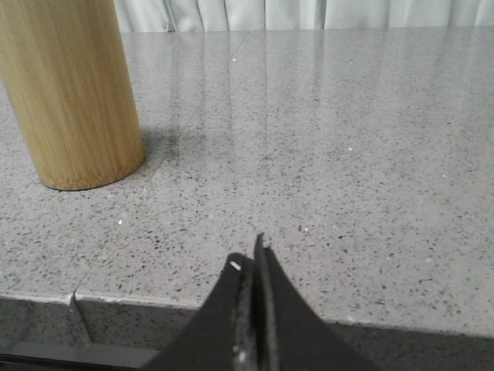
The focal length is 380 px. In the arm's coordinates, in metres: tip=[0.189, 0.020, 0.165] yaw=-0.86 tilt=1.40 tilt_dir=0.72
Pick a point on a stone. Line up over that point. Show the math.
Stone: pixel (81, 297)
Spot straight below the gripper: below the image
Gap right in the image: about -0.090 m
Gap up in the image: about 0.050 m
Image right, in the arm's axes = (cos(yaw), sin(yaw)) = (cos(-0.86), sin(-0.86)) = (0.652, -0.758)
Image up, in the arm's axes = (-sin(yaw), cos(yaw)) = (0.758, 0.652)
Move = gap right * image right + gap up * image up = -0.090 * (0.652, -0.758) + 0.050 * (0.758, 0.652) = (-0.021, 0.101) m
New position = tip + move = (0.189, 0.020) + (-0.021, 0.101) = (0.168, 0.121) m
Distance to move = sqrt((-0.021)^2 + 0.101^2) = 0.103 m
Lined up before the move (within 0.02 m)? 0.103 >= 0.02, so no
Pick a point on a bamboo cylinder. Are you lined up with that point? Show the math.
Bamboo cylinder: pixel (70, 93)
Spot straight below the gripper: below the image
Gap right in the image: about -0.110 m
Gap up in the image: about 0.146 m
Image right, in the arm's axes = (cos(yaw), sin(yaw)) = (cos(-0.86), sin(-0.86)) = (0.652, -0.758)
Image up, in the arm's axes = (-sin(yaw), cos(yaw)) = (0.758, 0.652)
Move = gap right * image right + gap up * image up = -0.110 * (0.652, -0.758) + 0.146 * (0.758, 0.652) = (0.039, 0.179) m
New position = tip + move = (0.189, 0.020) + (0.039, 0.179) = (0.228, 0.199) m
Distance to move = sqrt(0.039^2 + 0.179^2) = 0.183 m
Lined up (within 0.02 m)? 0.183 >= 0.02, so no
